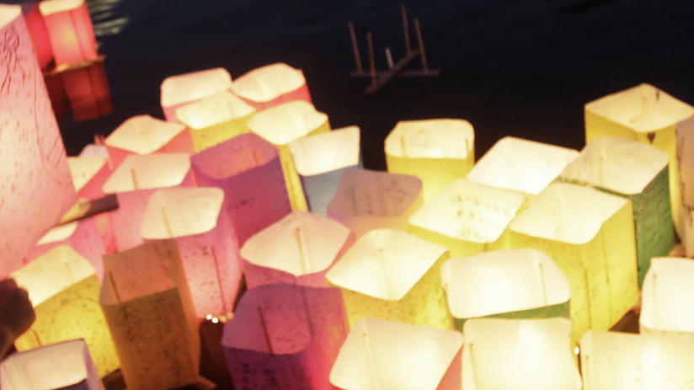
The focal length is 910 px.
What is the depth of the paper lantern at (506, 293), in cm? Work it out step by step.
Edge pixels: (446, 293), (568, 280)
Physical span ≈ 30.9 cm
Span in pixels = sqrt((568 - 446)^2 + (293 - 280)^2) = 123 px
Distance = focal length * physical span / span in pixels = 910 * 30.9 / 123 = 228.6 cm
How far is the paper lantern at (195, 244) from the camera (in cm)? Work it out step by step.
Edge pixels: (175, 186), (213, 316)
Physical span ≈ 40.6 cm
Span in pixels = sqrt((213 - 175)^2 + (316 - 186)^2) = 135 px
Distance = focal length * physical span / span in pixels = 910 * 40.6 / 135 = 273.7 cm
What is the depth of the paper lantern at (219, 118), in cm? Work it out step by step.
Edge pixels: (189, 131), (253, 106)
Physical span ≈ 25.8 cm
Span in pixels = sqrt((253 - 189)^2 + (131 - 106)^2) = 69 px
Distance = focal length * physical span / span in pixels = 910 * 25.8 / 69 = 340.3 cm
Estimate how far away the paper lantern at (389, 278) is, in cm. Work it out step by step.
Edge pixels: (325, 277), (440, 277)
Physical span ≈ 30.1 cm
Span in pixels = 440 - 325 = 115 px
Distance = focal length * physical span / span in pixels = 910 * 30.1 / 115 = 238.2 cm
